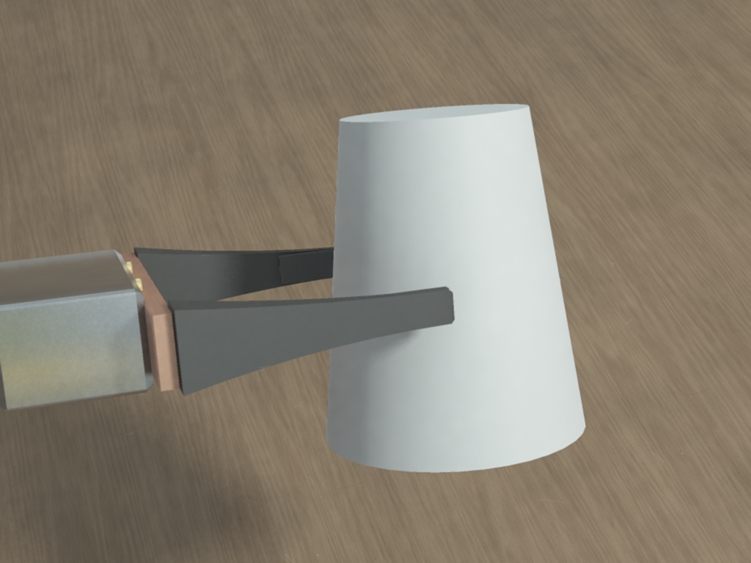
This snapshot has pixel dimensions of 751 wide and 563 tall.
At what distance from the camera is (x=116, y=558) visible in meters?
0.577

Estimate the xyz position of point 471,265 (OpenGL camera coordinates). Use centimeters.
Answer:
(2.9, 0.5, -37.9)

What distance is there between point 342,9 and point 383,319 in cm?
61.3

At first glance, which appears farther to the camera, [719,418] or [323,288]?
[323,288]

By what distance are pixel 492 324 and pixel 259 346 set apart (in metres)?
0.077

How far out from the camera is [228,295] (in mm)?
444

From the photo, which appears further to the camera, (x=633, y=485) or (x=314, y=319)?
(x=633, y=485)

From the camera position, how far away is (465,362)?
0.381m

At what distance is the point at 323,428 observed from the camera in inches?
24.93

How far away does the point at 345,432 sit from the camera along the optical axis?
0.402 metres

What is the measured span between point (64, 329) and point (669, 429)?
37.5cm

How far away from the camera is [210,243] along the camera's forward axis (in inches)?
29.08

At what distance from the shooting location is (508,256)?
1.258 ft

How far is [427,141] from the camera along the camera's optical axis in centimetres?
37.6

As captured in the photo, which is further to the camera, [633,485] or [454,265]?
[633,485]

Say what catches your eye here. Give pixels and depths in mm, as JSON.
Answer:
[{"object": "cup", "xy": [499, 273], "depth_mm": 382}]

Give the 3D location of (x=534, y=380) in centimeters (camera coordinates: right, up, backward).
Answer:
(4.9, -3.1, -38.9)

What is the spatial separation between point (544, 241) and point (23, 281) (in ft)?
0.527
